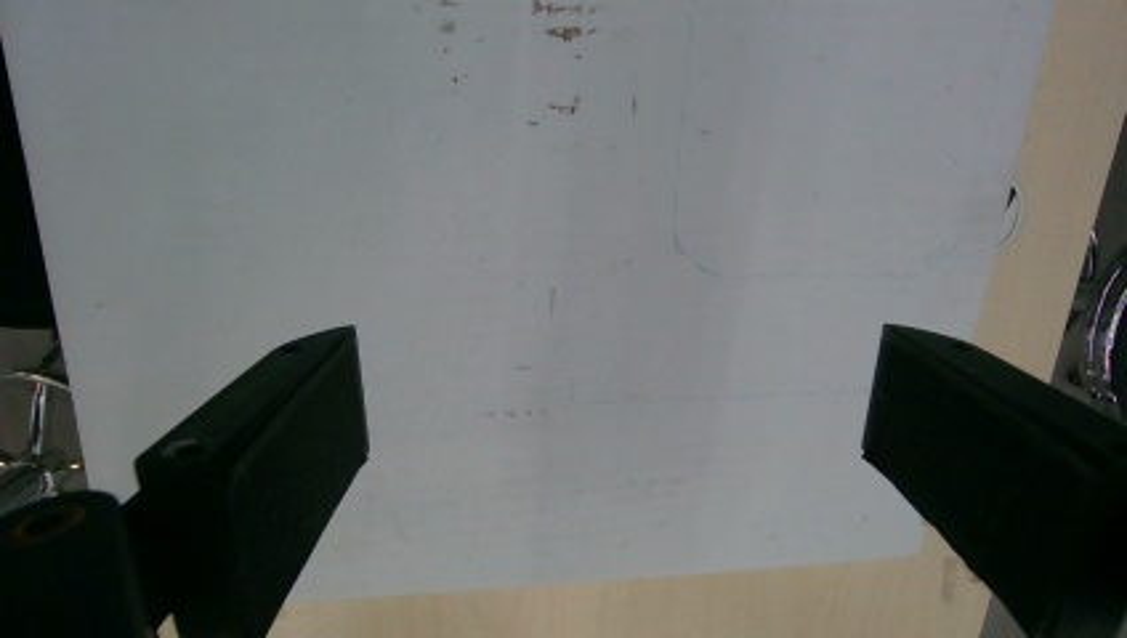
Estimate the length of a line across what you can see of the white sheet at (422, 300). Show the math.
True size ≈ 50.4 cm
Endpoints: (54, 300), (979, 300)
Apparent size = 979 − 54 = 925 px
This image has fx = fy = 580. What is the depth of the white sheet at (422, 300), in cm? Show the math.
Depth = focal length × true size / apparent size = 580 × 50.4 / 925 = 31.6 cm
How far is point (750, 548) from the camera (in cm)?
37.8
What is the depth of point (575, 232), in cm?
29.9
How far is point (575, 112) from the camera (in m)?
0.283
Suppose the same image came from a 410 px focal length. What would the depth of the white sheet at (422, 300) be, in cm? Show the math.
Depth = focal length × true size / apparent size = 410 × 50.4 / 925 = 22.3 cm
